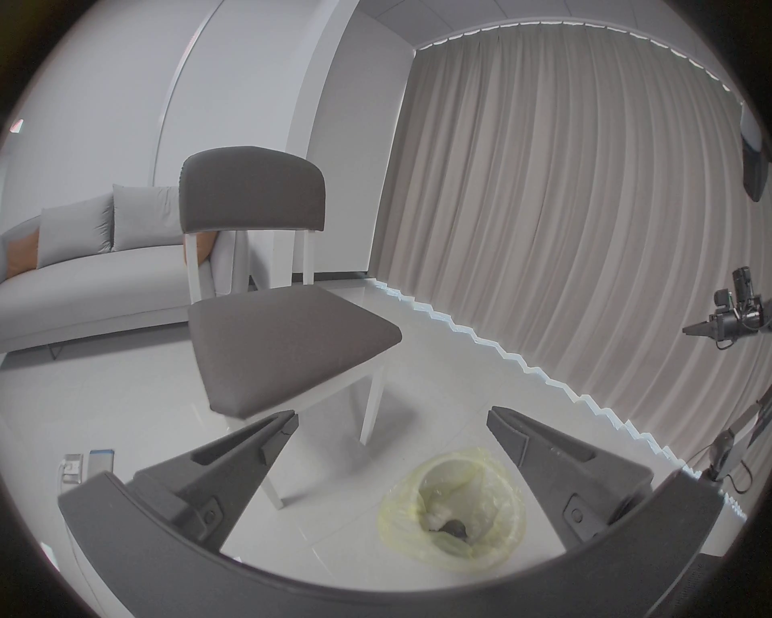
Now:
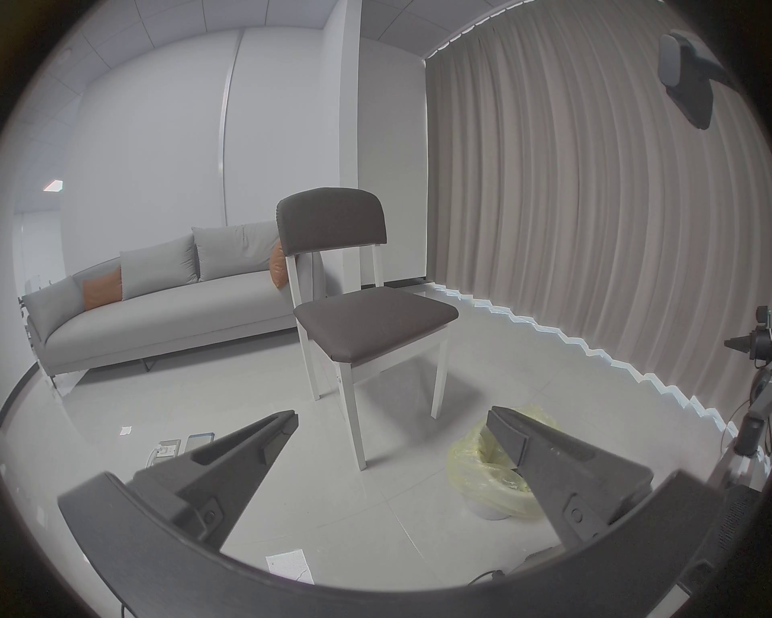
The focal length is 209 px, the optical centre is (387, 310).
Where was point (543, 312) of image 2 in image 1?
[484, 324]
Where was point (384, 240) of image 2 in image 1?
[320, 227]
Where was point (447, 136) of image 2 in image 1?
[417, 130]
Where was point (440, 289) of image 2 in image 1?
[381, 287]
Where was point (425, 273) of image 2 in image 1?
[367, 267]
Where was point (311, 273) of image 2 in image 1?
[232, 254]
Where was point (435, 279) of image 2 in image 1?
[377, 275]
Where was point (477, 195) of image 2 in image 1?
[435, 195]
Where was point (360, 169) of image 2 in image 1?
[316, 144]
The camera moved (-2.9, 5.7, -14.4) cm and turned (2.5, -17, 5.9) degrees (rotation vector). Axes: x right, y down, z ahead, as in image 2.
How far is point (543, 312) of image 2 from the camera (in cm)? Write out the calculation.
Match in image 1: (484, 324)
Lens distortion: too large to triangulate
Depth by eye ≈ 133.1 cm
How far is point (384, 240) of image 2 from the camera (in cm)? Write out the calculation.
Match in image 1: (320, 227)
Lens distortion: small
With the camera's turn undone = (320, 227) rotated by (-2.5, 17, -5.9) degrees = (378, 245)
Disparity in x = 378 − 384 = -6 px, too small to triangulate
Depth by eye ≈ 77.9 cm
